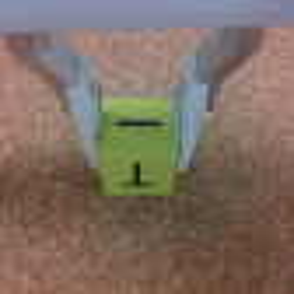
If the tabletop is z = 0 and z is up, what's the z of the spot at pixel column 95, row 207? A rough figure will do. about 0 centimetres
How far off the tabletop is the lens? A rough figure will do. about 16 centimetres
